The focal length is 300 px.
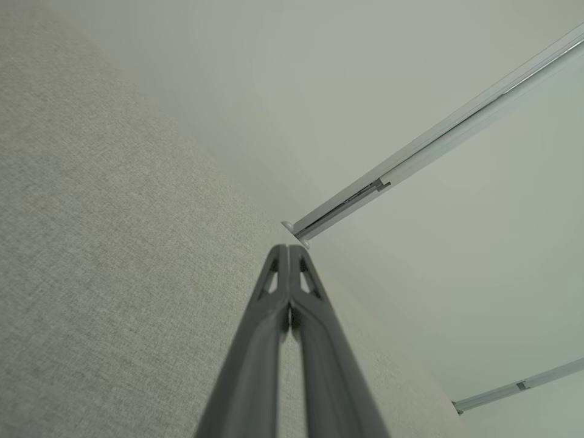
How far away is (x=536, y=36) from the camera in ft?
1.879

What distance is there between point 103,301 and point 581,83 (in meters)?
0.911

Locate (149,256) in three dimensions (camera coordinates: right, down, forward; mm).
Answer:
(-100, 26, 206)

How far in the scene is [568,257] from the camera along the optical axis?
2.628 ft

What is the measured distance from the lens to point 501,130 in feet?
2.183

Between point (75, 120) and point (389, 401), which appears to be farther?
point (389, 401)

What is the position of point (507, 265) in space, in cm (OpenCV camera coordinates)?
(61.7, 13.3, 82.6)

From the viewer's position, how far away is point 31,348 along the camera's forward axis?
0.127 meters

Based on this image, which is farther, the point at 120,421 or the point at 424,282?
the point at 424,282

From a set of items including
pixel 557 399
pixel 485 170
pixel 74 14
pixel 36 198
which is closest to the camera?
pixel 36 198

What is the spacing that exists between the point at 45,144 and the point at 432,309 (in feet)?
3.295

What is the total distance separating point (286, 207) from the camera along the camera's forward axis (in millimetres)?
786

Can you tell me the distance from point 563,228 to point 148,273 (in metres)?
0.997

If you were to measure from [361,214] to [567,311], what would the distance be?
0.765 metres

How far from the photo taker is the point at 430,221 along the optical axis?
2.561 ft

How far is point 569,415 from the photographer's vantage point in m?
1.104

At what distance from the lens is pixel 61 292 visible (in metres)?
0.150

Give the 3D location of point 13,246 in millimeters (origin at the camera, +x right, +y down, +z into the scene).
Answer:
(-141, 14, 145)

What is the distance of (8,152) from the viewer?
0.173 m

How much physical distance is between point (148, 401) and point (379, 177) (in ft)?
2.251

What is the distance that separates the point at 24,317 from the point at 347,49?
658 mm

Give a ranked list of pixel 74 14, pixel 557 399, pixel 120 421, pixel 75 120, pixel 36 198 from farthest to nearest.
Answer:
pixel 557 399, pixel 74 14, pixel 75 120, pixel 36 198, pixel 120 421

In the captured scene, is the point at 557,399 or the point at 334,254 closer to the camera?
the point at 334,254
